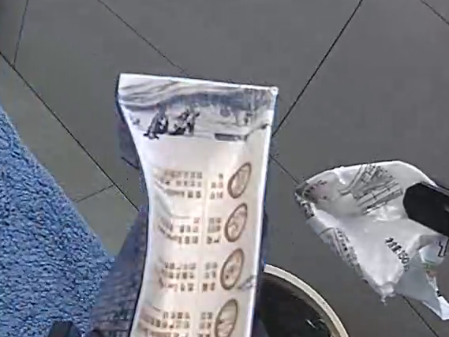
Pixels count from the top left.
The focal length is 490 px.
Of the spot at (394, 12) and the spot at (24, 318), the spot at (394, 12) is higher.
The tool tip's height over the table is 10.4cm.
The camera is 22.2cm above the table.
